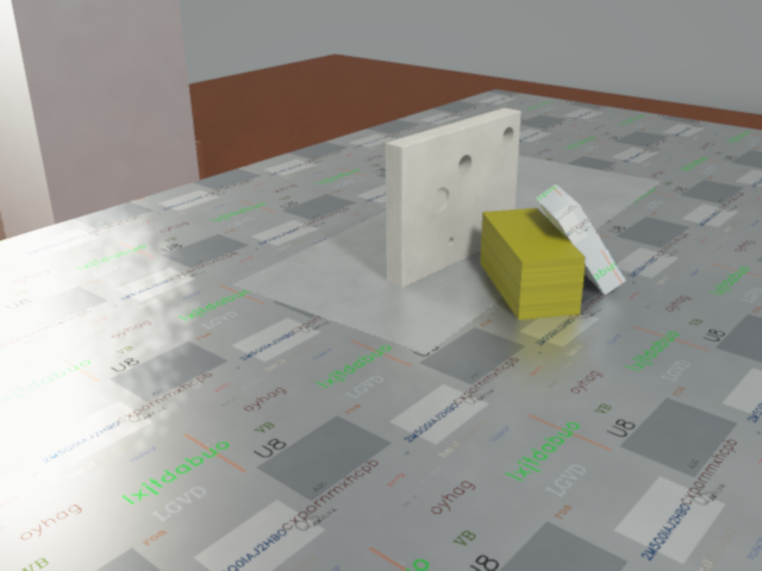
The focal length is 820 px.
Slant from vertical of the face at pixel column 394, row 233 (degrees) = 0
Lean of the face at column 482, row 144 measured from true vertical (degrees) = 0
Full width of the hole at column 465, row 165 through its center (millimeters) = 22
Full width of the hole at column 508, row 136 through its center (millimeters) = 21
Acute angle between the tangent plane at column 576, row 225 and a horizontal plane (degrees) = 90
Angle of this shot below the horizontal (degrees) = 26
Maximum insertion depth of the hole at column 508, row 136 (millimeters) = 12
